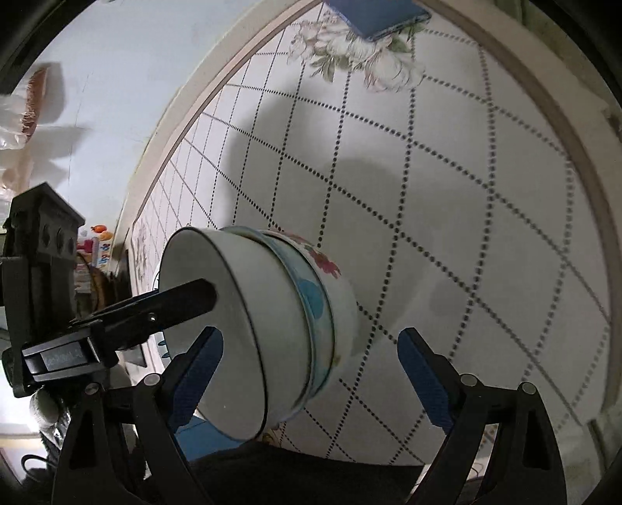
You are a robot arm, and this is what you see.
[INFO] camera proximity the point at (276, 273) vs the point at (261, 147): The point at (276, 273).
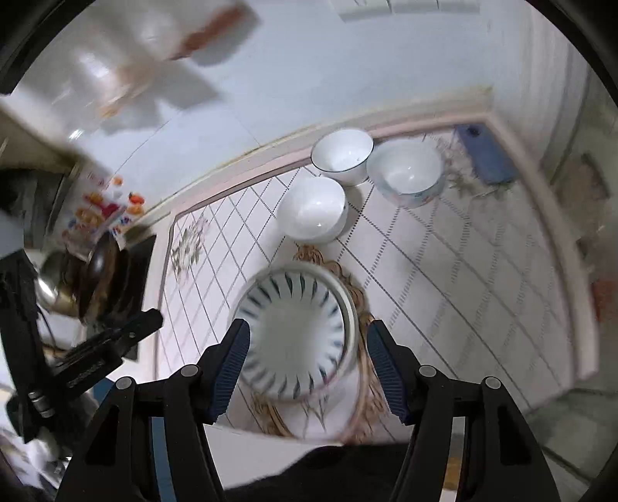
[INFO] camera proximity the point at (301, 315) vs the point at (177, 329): The point at (301, 315).
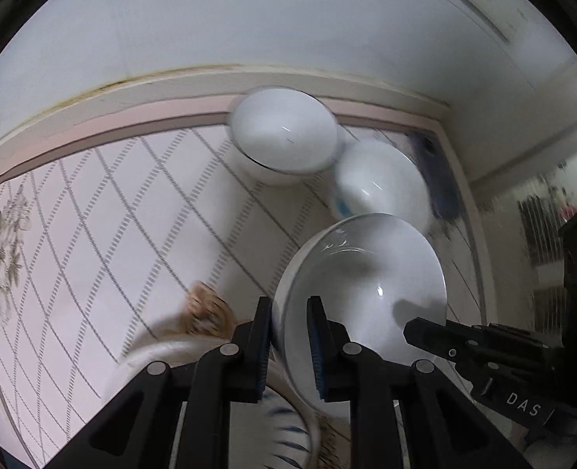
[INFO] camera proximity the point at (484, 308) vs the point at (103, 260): The point at (103, 260).
